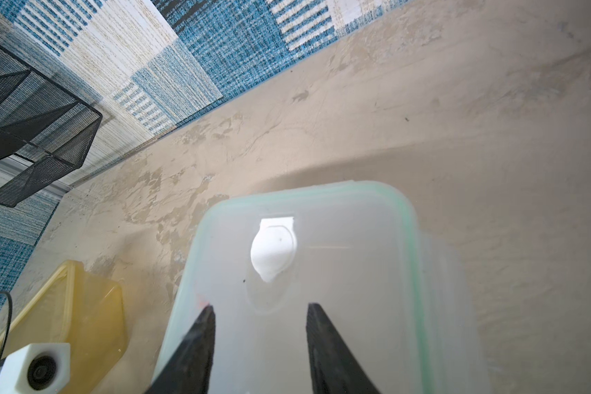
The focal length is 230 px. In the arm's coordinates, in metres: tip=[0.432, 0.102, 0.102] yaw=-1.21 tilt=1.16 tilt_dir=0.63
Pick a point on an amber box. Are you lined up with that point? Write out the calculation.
Amber box: at (84, 307)
Where the gripper would land, going straight down: (335, 341)
Offset right in the image ≈ -0.244 m
Offset up in the image ≈ 0.031 m
Image right, in the arm's axes = (cos(yaw), sin(yaw)) = (cos(-1.21), sin(-1.21)) = (0.353, -0.936)
Image up, in the arm's axes = (-sin(yaw), cos(yaw)) = (0.936, 0.353)
Move = offset right × image right + offset up × image up = -0.244 × (0.353, -0.936) + 0.031 × (0.936, 0.353) = (-0.057, 0.239) m
Goal = tip + move = (0.432, 0.102) + (-0.057, 0.239) = (0.375, 0.341) m
Length of the move = √((-0.057)² + 0.239²) = 0.246 m
Lined up (within 0.02 m)? 0.246 ≥ 0.02, so no
